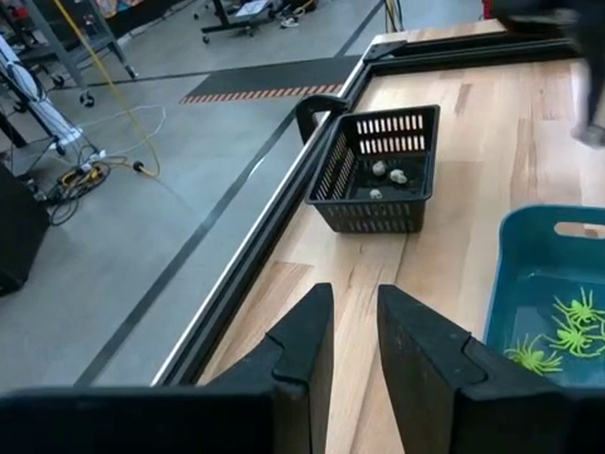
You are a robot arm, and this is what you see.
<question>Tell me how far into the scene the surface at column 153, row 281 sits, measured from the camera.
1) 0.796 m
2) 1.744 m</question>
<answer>2</answer>
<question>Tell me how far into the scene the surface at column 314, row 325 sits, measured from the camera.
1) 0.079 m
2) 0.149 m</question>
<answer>1</answer>
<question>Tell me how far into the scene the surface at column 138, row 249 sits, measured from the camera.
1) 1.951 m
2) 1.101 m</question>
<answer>1</answer>
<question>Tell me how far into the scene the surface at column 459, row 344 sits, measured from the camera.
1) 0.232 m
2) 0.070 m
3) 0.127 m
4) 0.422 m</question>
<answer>2</answer>
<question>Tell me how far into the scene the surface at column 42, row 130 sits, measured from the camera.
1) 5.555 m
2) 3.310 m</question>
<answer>2</answer>
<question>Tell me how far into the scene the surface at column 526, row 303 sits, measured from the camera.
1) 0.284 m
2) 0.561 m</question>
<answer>1</answer>
